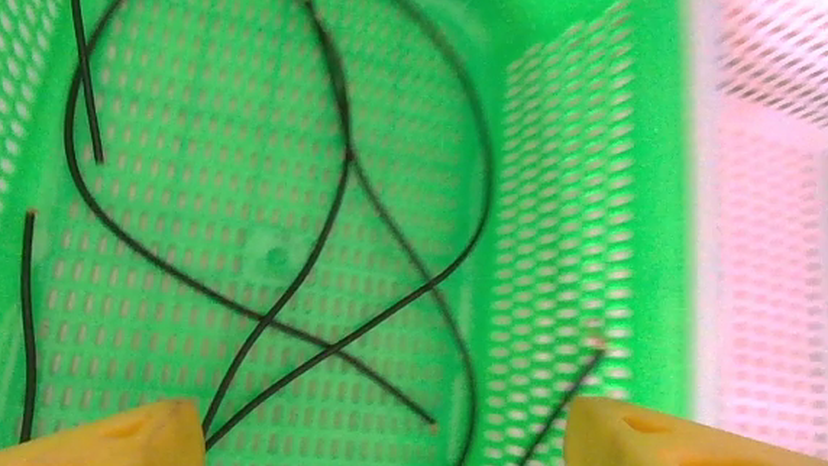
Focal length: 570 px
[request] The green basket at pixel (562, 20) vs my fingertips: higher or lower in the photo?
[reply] higher
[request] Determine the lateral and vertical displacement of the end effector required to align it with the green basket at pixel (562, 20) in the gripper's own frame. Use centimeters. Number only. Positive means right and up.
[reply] [+8.6, +3.9]
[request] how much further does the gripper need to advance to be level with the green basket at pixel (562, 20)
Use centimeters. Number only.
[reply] 21.5
